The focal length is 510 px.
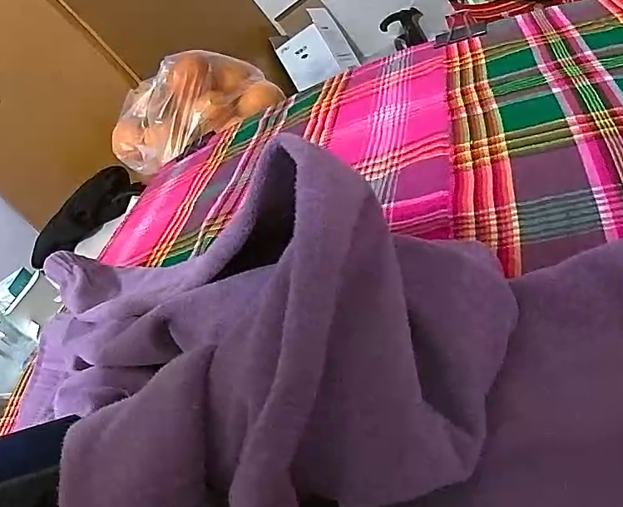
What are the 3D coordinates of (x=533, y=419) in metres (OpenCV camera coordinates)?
(0.067, 0.046, 0.136)

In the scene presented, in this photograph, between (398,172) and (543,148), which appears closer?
(543,148)

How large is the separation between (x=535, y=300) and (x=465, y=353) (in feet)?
0.126

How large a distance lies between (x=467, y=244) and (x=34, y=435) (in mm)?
169

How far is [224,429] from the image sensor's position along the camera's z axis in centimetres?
11.2

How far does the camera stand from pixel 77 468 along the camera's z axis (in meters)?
0.113

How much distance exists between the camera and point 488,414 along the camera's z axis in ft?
0.473

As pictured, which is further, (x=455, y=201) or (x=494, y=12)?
(x=494, y=12)

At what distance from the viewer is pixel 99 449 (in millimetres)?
116

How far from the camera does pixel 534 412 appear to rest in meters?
0.137

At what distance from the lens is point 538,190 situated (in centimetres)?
21.9

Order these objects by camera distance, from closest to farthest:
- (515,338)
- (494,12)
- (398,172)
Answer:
(515,338) → (398,172) → (494,12)

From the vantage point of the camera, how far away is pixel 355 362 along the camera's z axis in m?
0.116

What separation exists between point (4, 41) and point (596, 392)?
1.252 m

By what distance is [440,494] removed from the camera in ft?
0.442

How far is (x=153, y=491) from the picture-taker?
4.21 inches

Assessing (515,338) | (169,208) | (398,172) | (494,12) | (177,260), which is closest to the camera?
(515,338)

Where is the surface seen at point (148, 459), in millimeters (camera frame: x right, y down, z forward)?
(-39, 48, 111)

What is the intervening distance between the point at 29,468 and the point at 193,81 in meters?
0.720

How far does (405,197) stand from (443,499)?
16.8 centimetres

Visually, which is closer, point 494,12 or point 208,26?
point 494,12

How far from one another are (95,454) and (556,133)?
0.252 meters

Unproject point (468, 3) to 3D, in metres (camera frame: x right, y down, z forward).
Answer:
(0.326, -0.545, 0.954)
